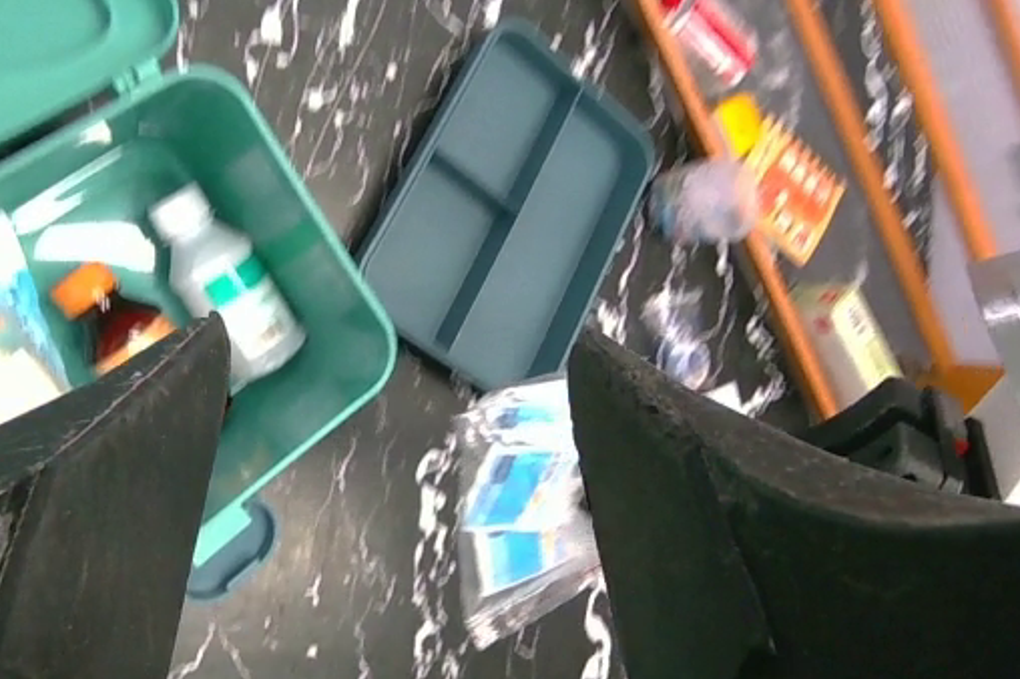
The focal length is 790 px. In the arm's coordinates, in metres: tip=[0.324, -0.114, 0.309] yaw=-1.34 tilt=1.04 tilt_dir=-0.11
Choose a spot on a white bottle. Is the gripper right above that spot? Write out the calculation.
White bottle: at (219, 276)
Where the gripper would land: (139, 319)
Error right in the image ≈ 0.037 m
Error up in the image ≈ 0.021 m
Image right, in the arm's axes = (cos(yaw), sin(yaw)) = (cos(-1.34), sin(-1.34)) = (0.229, -0.973)
Image up, in the arm's axes = (-sin(yaw), cos(yaw)) = (0.973, 0.229)
Move = error right · image right + error up · image up = 0.037 · (0.229, -0.973) + 0.021 · (0.973, 0.229) = (0.029, -0.031) m
Goal = tip + move = (0.324, -0.114) + (0.029, -0.031) = (0.353, -0.145) m
Distance to move = √(0.029² + (-0.031)²) = 0.042 m
Lined up (within 0.02 m)? 0.042 ≥ 0.02, so no
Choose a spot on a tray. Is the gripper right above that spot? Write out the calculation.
Tray: at (494, 236)
Where the gripper would land: (139, 319)
Error right in the image ≈ 0.225 m
Error up in the image ≈ 0.052 m
Image right, in the arm's axes = (cos(yaw), sin(yaw)) = (cos(-1.34), sin(-1.34)) = (0.229, -0.973)
Image up, in the arm's axes = (-sin(yaw), cos(yaw)) = (0.973, 0.229)
Move = error right · image right + error up · image up = 0.225 · (0.229, -0.973) + 0.052 · (0.973, 0.229) = (0.102, -0.207) m
Goal = tip + move = (0.324, -0.114) + (0.102, -0.207) = (0.426, -0.321) m
Distance to move = √(0.102² + (-0.207)²) = 0.231 m
Lined up (within 0.02 m)? 0.231 ≥ 0.02, so no
